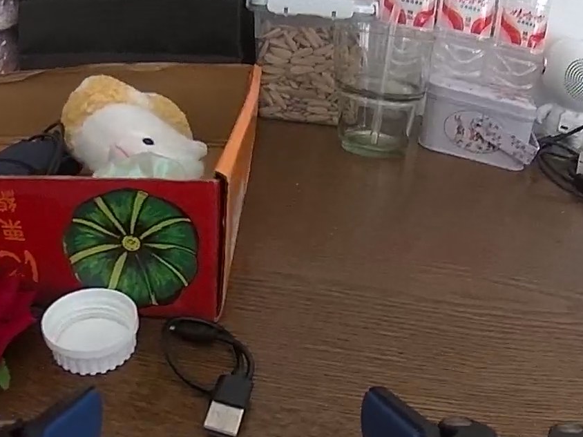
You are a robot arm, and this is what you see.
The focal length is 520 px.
If you crop this photo a little at a time from the top edge, which of the plush toy or the white cap near (x=92, y=331) gets cut off first?
a. the white cap b. the plush toy
=> b
If the robot collected items in top-down order as shown in the photo, which of the plush toy or the white cap near (x=92, y=331) would be collected earlier?
a. the white cap b. the plush toy
=> b
